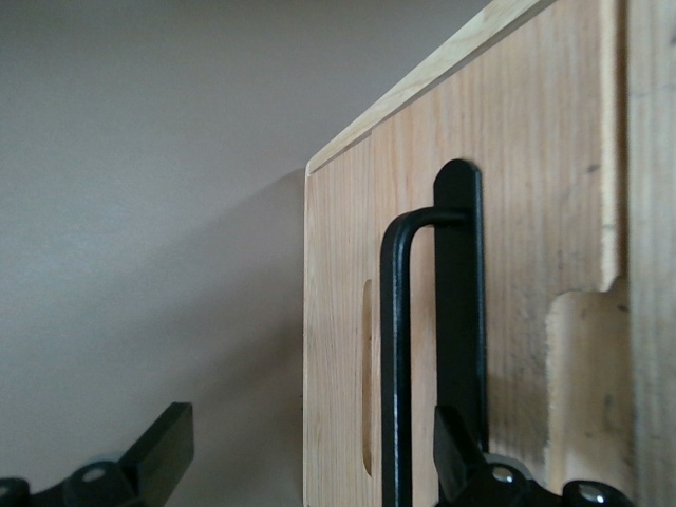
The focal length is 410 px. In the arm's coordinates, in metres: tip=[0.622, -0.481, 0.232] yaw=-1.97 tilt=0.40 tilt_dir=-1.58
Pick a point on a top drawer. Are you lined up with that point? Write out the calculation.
Top drawer: at (495, 243)
Spot straight below the gripper: (235, 314)
Offset right in the image ≈ 0.067 m
Offset up in the image ≈ 0.058 m
Image right, in the arm's axes = (cos(yaw), sin(yaw)) = (cos(-1.97), sin(-1.97)) = (-0.389, -0.921)
Image up, in the arm's axes = (-sin(yaw), cos(yaw)) = (0.921, -0.389)
Move = offset right * image right + offset up * image up = 0.067 * (-0.389, -0.921) + 0.058 * (0.921, -0.389) = (0.027, -0.084) m
Goal = tip + move = (0.622, -0.481) + (0.027, -0.084) = (0.649, -0.565) m
Length of the move = sqrt(0.027^2 + (-0.084)^2) = 0.088 m
Lined up (within 0.02 m)? 0.088 >= 0.02, so no
